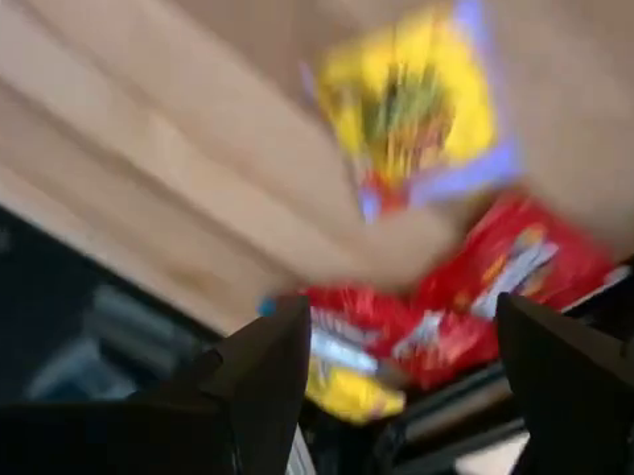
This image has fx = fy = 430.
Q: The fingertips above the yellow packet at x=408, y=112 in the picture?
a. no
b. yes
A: a.
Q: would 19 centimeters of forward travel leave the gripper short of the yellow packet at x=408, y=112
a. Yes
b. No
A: b.
